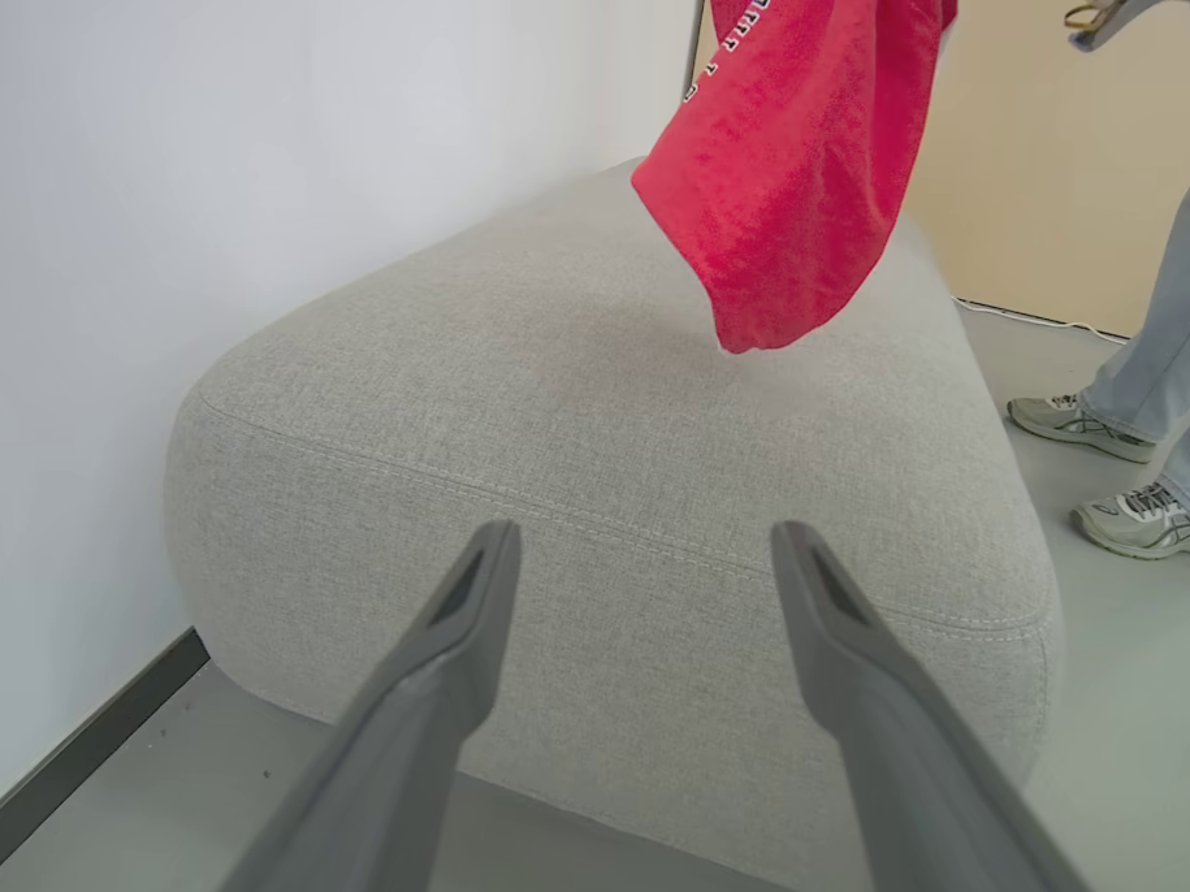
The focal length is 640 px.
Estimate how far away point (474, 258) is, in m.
0.51
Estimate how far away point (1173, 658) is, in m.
0.74
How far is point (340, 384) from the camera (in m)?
0.35
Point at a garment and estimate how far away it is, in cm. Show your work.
Position in the image: (795, 169)
Edge pixels: (671, 120), (904, 195)
Apparent size = √((904 − 671)² + (195 − 120)²) = 245 px
Physical size ≈ 10.4 cm
Depth = focal length × physical size / apparent size = 640 × 10.4 / 245 = 27.2 cm
